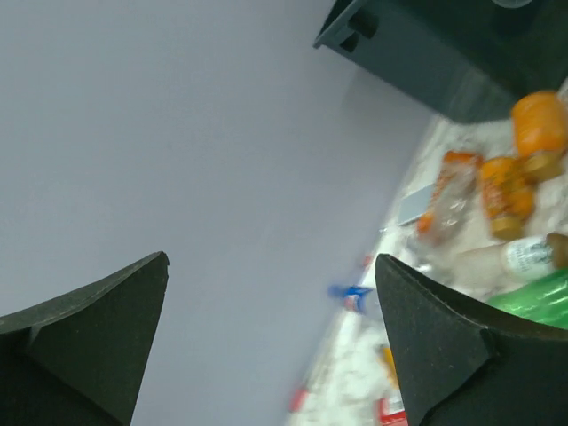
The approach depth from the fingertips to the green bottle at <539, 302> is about 82 mm.
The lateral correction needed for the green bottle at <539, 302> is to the right.
